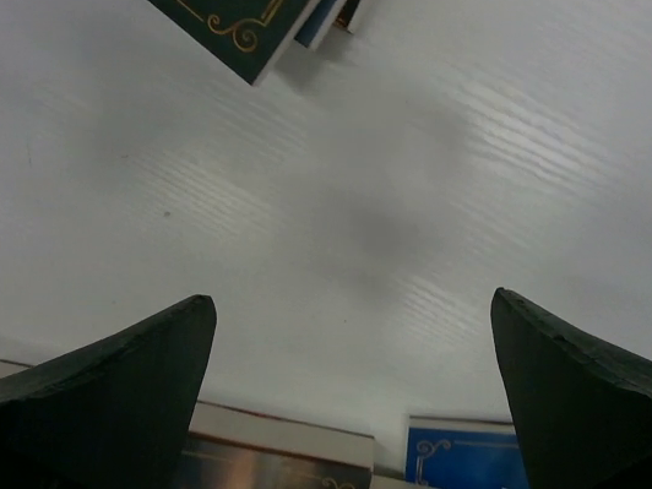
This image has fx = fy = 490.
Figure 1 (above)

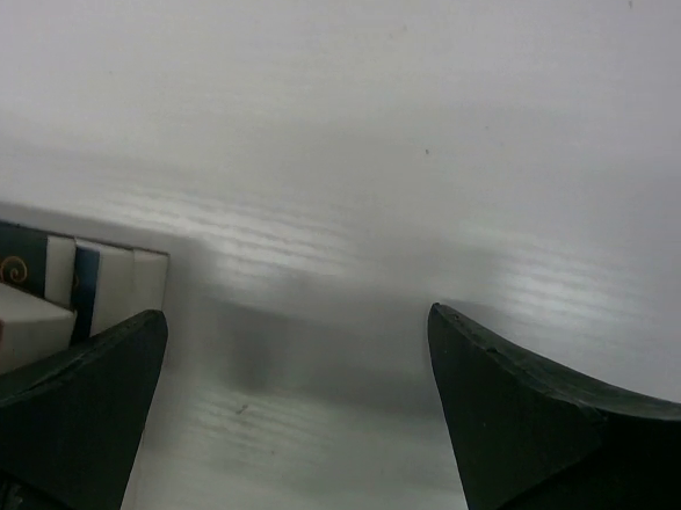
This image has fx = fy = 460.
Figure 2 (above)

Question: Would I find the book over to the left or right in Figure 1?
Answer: Right

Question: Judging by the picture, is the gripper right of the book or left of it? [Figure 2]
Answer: Right

